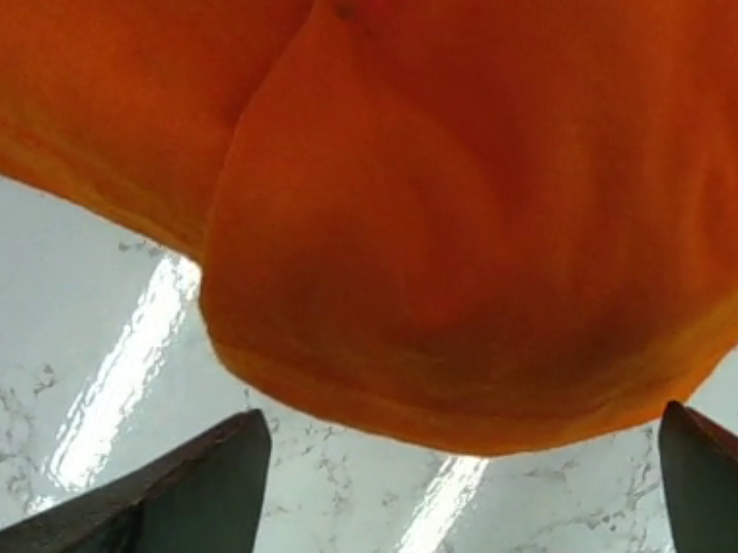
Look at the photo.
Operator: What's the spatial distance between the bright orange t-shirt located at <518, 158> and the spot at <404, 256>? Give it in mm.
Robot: 22
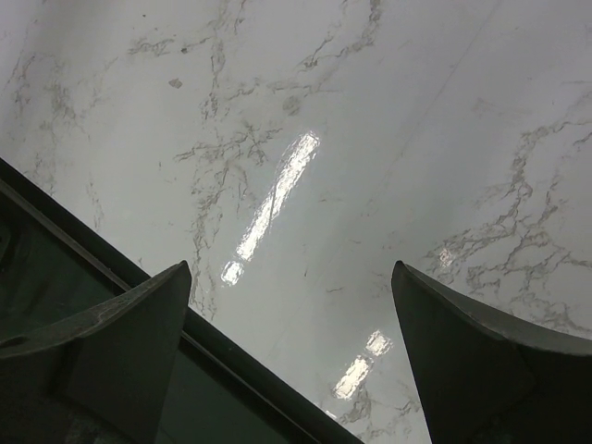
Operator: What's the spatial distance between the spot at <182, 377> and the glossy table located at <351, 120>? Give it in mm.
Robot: 230
